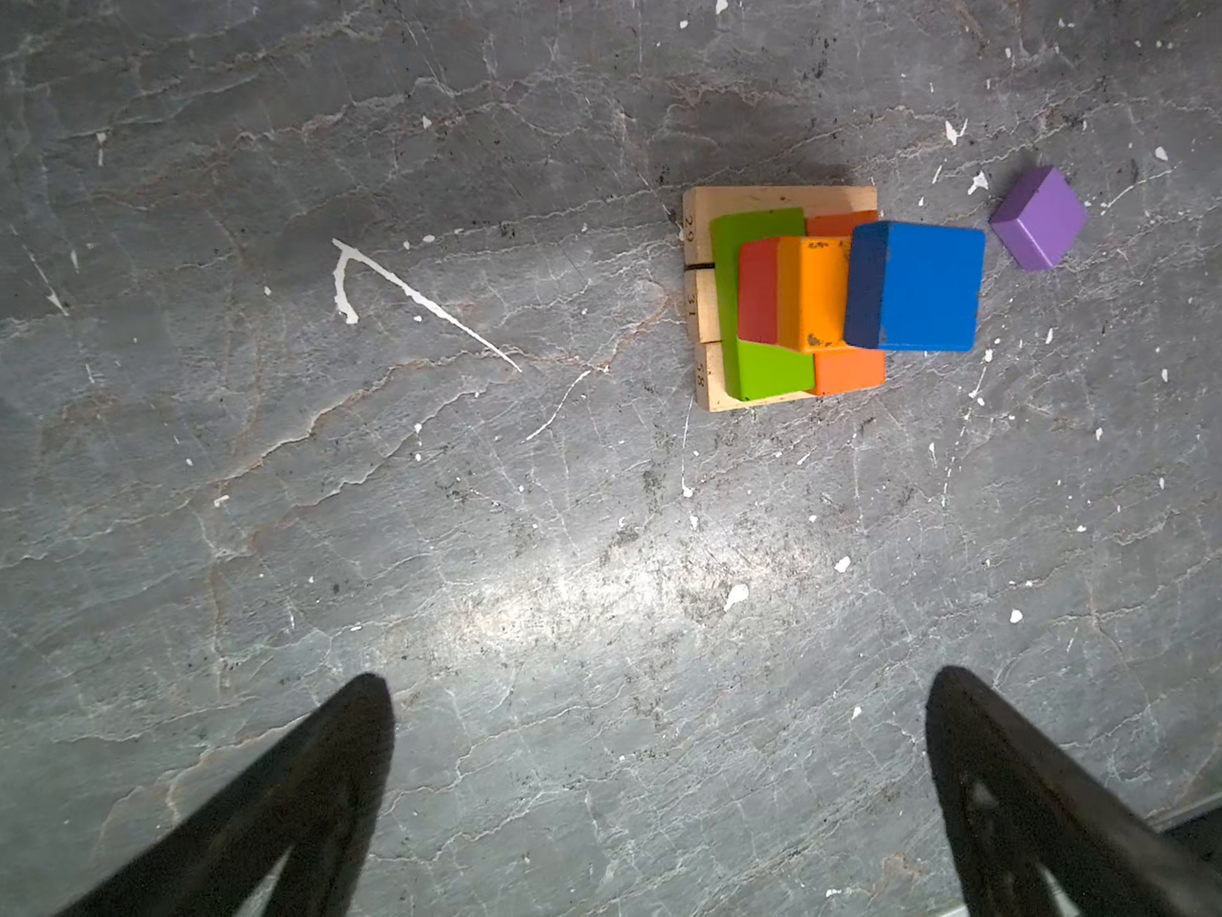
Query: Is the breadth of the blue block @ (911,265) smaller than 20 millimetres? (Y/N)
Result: N
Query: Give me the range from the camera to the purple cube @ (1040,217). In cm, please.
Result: around 24.1 centimetres
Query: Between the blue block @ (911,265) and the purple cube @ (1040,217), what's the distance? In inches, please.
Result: around 5.8 inches
